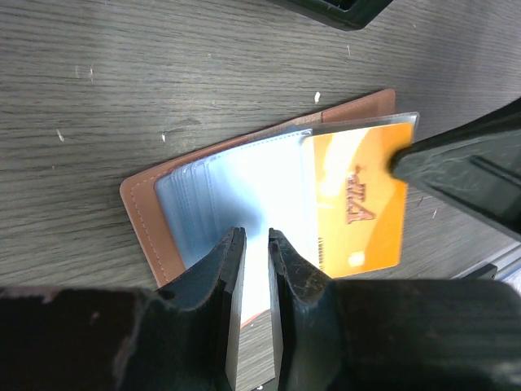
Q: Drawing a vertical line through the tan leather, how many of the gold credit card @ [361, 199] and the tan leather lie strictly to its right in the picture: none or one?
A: one
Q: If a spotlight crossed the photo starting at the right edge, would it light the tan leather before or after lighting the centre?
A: after
